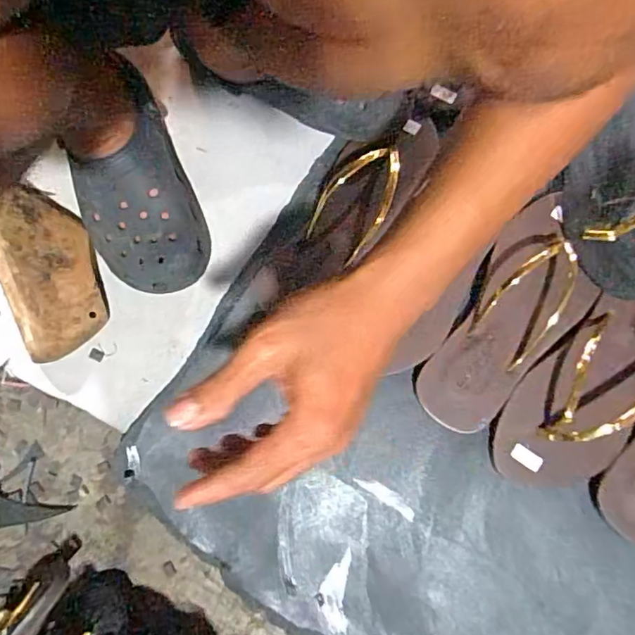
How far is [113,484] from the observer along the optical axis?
48.9cm

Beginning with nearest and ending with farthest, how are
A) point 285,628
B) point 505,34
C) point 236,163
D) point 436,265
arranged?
point 505,34, point 436,265, point 285,628, point 236,163

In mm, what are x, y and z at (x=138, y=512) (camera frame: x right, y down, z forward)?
(-165, 175, 487)

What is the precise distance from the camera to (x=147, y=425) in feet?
1.595

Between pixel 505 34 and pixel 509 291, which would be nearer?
pixel 505 34

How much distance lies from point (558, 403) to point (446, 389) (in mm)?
88

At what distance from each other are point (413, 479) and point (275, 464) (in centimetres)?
23.8

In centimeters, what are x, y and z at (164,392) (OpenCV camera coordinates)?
(-14.6, 6.9, 49.9)

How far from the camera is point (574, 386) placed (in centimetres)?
46.0

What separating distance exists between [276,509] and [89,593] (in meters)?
0.171

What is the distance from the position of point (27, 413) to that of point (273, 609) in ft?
0.933

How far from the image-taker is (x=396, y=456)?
480mm

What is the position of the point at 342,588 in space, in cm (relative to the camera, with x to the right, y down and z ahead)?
(1.8, 22.6, 47.0)

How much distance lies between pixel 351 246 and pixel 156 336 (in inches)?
8.12

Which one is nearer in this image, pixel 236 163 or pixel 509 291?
pixel 509 291

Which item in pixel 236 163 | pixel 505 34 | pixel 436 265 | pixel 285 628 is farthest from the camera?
pixel 236 163

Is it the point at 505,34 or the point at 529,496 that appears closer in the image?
the point at 505,34

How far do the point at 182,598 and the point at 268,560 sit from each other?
8.1cm

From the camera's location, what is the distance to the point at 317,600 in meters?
0.468

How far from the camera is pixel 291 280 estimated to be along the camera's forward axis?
0.508 meters

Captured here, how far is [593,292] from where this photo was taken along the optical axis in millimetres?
474

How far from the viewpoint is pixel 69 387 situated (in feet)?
1.612

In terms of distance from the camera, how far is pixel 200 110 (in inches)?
20.79
